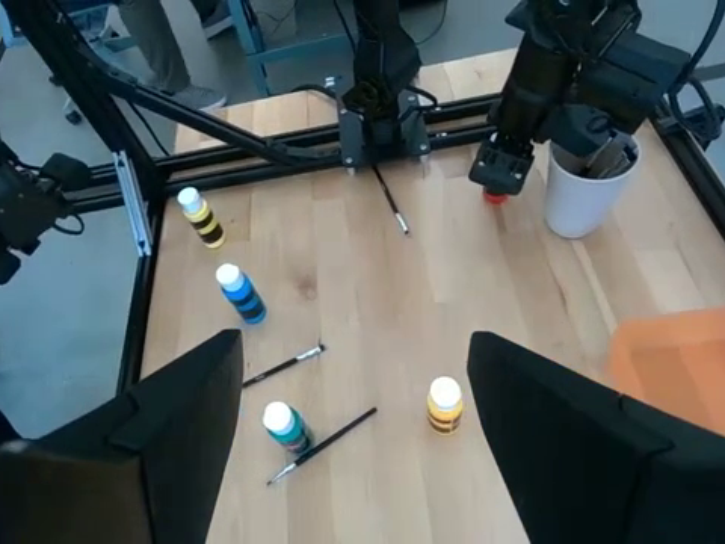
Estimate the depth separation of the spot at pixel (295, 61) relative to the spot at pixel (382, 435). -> 158.1 centimeters.
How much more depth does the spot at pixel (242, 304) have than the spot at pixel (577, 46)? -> 15.2 centimeters.
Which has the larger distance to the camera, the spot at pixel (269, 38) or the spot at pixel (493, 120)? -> The spot at pixel (269, 38).
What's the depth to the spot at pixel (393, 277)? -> 62.8 centimeters.
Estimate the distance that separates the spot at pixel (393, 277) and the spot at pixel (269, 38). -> 171.2 centimeters.
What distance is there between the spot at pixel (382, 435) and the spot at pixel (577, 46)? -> 40.8 centimeters.
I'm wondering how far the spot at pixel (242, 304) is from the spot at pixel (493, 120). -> 34.8 centimeters.
